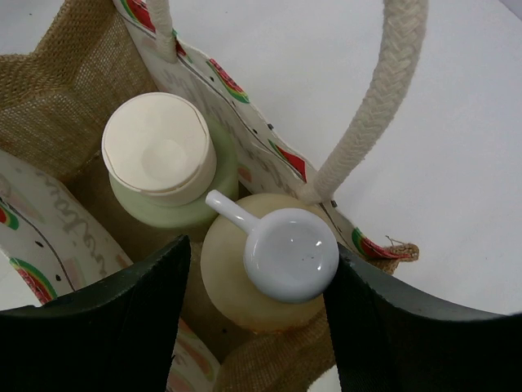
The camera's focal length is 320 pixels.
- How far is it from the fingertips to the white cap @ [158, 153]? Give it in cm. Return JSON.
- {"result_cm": 5.8}
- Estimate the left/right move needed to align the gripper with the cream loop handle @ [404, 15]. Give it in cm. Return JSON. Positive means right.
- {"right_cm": 3.7}
